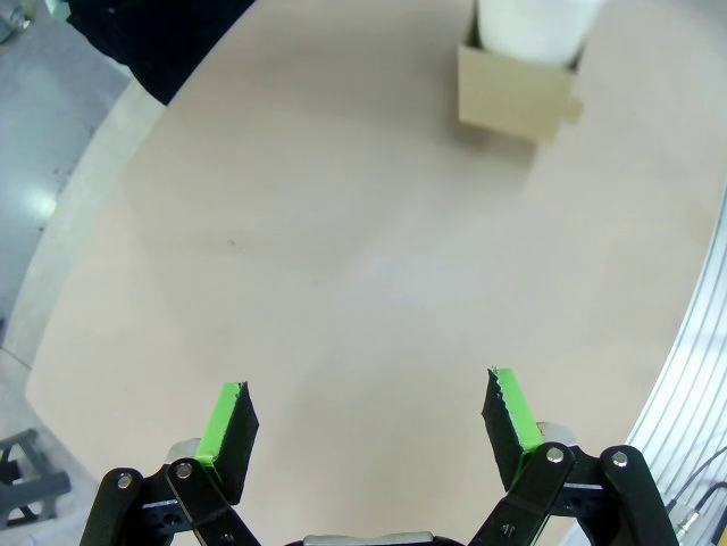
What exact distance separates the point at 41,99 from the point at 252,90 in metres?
2.043

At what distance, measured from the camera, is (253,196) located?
0.392m

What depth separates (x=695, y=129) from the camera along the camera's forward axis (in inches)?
14.20

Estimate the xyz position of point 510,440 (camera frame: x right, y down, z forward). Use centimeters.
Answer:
(4.3, 4.7, 10.8)

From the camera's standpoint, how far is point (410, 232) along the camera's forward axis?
1.230 feet

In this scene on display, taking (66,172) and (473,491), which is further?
(66,172)

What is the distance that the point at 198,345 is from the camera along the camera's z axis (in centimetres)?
37.9

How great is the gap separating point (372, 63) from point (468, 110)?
0.418ft

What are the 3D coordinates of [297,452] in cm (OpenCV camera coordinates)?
(-6.2, 16.2, 36.0)

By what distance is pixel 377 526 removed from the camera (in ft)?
1.129

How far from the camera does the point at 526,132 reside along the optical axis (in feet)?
1.117

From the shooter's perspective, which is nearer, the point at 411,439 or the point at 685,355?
the point at 411,439

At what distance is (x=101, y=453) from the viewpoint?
37.3 cm

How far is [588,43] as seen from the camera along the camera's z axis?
38.3 cm

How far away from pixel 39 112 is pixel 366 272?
2.183 metres

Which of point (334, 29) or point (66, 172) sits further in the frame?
point (66, 172)

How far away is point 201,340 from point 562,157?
403mm
